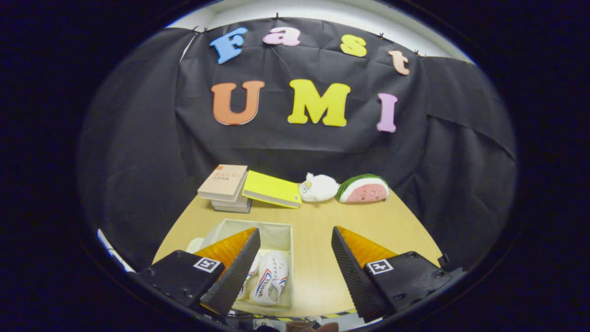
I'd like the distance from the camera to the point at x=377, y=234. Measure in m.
0.373 meters

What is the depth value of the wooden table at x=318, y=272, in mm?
243 millimeters

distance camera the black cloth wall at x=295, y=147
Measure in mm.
818 millimeters

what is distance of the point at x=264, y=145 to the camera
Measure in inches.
31.7 inches

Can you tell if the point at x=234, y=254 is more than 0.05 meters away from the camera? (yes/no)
yes

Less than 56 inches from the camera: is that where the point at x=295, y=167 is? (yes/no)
yes

